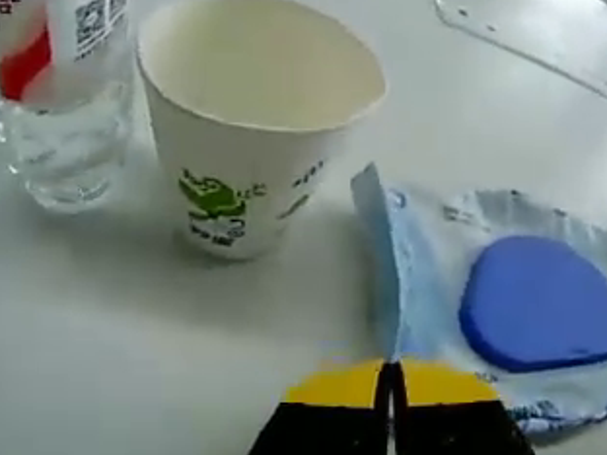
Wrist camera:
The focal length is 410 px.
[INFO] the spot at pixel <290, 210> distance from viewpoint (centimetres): 13.8
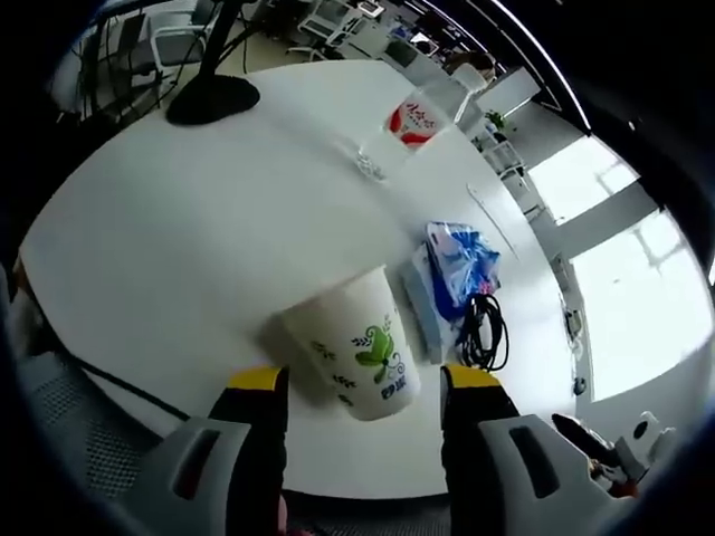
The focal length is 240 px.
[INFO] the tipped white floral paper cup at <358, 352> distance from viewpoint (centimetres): 10.9
